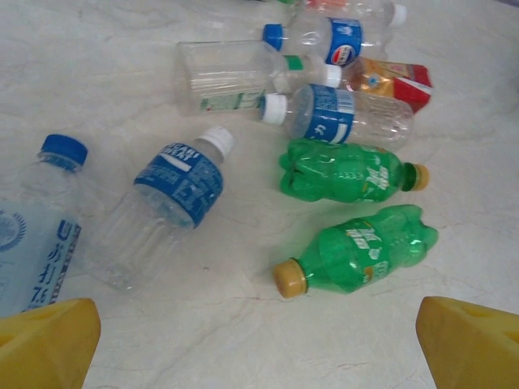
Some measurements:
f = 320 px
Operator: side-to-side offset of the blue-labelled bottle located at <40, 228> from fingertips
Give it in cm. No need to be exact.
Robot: 15 centimeters left
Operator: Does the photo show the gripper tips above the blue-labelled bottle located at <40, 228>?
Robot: no
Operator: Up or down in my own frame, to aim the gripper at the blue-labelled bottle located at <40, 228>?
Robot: down
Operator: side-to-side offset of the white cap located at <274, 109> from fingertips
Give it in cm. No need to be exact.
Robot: 2 centimeters right
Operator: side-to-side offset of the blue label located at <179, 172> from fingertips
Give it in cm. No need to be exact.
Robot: 6 centimeters left
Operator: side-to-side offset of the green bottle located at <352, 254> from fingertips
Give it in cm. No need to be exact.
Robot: 8 centimeters right
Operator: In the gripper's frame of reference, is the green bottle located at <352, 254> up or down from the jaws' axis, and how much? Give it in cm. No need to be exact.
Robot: 9 centimeters down
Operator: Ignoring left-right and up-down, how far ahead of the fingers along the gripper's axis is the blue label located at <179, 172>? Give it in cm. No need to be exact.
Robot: 16 centimeters
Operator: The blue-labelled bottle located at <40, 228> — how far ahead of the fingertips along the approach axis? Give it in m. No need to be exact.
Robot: 0.11 meters
